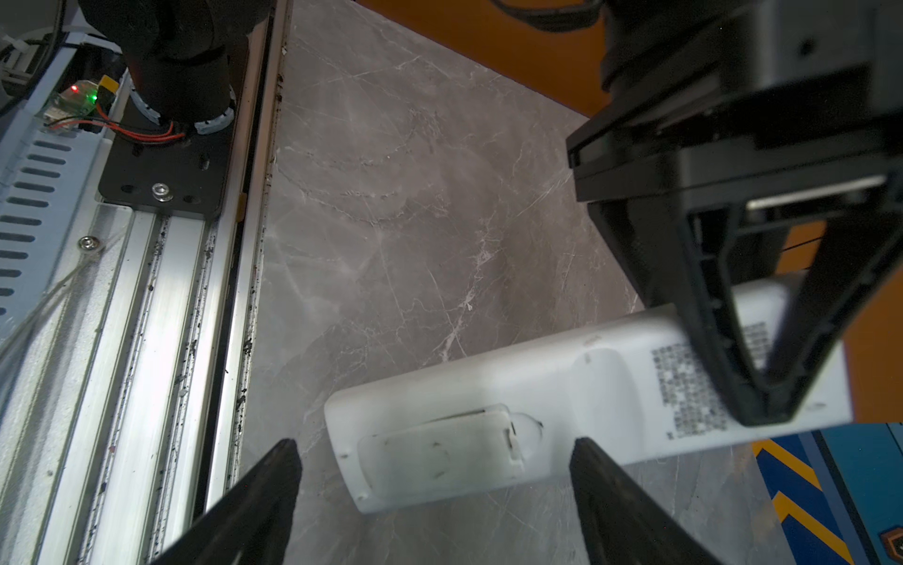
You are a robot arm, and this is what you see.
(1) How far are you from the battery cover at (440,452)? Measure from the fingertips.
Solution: 24 mm
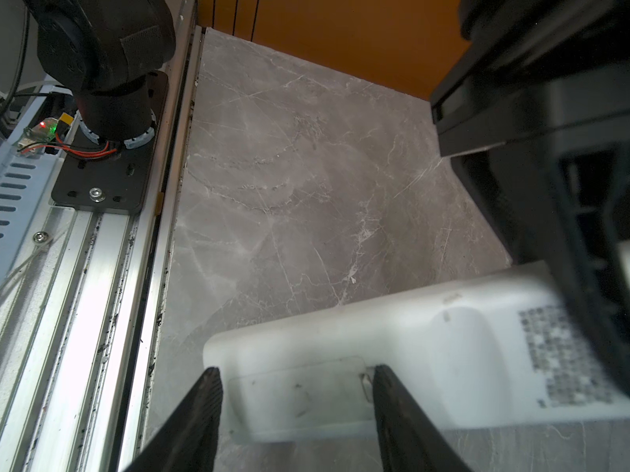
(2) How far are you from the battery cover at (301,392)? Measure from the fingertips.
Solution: 11 mm
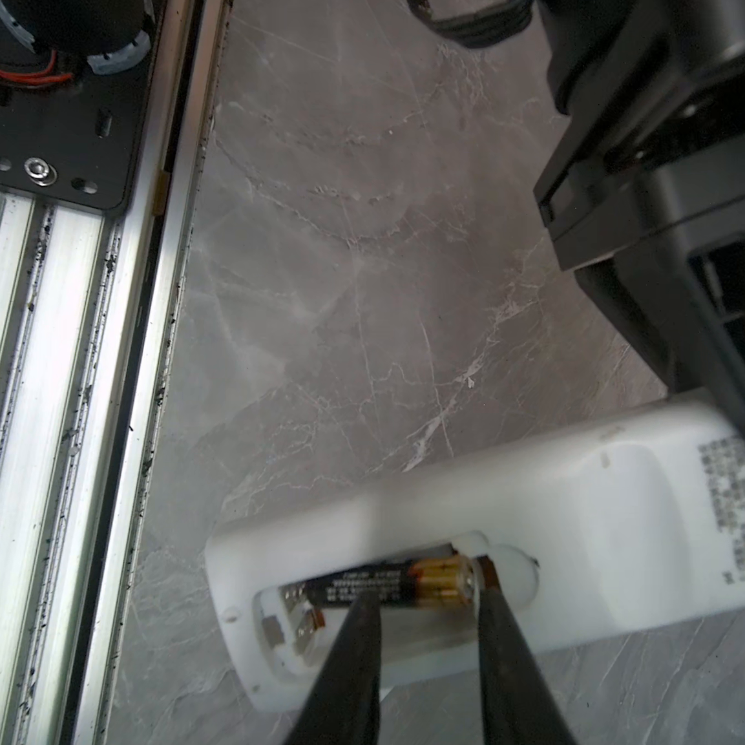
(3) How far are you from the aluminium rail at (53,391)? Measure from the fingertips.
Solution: 239 mm
